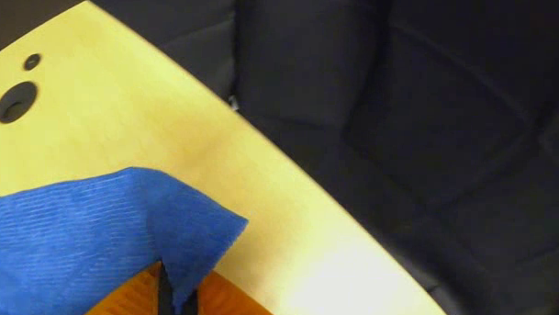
Not the pixel distance, the real one: how far is the yellow table at pixel (144, 119) from pixel (374, 3)? Answer in a sentence.

The distance separating the yellow table at pixel (144, 119) and pixel (374, 3) is roughly 39.9 centimetres.

how far away is the yellow table at pixel (144, 119) from the camera in this shot
Answer in a sentence.

The z-distance from the camera to the yellow table at pixel (144, 119) is 19.3 centimetres.

What's the spatial distance between pixel (385, 16) and pixel (129, 17)? Answer in a sentence.

A straight line from pixel (385, 16) to pixel (129, 17) would be 40.1 centimetres long.

How much farther from the camera is pixel (207, 99) than pixel (307, 300)? Answer in a sentence.

The difference in camera distance, pixel (207, 99) minus pixel (307, 300), is 5.9 centimetres.

